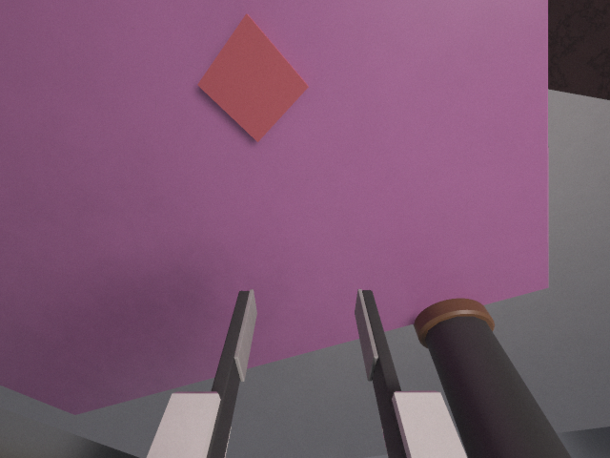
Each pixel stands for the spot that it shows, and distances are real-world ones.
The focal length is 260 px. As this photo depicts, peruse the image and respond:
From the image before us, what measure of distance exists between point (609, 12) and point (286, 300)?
0.711m

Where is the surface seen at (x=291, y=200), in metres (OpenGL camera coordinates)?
(-0.013, 0.026, -0.241)

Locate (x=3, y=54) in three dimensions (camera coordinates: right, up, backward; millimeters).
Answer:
(-209, 121, -179)

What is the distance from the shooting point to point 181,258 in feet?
0.936

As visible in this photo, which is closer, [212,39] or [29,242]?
[212,39]

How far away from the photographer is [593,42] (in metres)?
0.480

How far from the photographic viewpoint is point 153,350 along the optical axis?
0.397 meters

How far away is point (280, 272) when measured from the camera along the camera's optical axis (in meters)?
0.295

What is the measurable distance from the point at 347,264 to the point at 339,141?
5.34 inches

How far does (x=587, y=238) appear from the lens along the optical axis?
1.368 metres

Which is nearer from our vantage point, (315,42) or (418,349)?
(315,42)

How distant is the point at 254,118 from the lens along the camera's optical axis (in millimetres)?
194

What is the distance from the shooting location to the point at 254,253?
279 mm

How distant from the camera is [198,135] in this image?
0.682ft

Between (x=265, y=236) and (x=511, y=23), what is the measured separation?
0.242m

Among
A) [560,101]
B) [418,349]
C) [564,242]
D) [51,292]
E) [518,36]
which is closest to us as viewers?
[518,36]

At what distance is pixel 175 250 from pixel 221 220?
6.9 cm
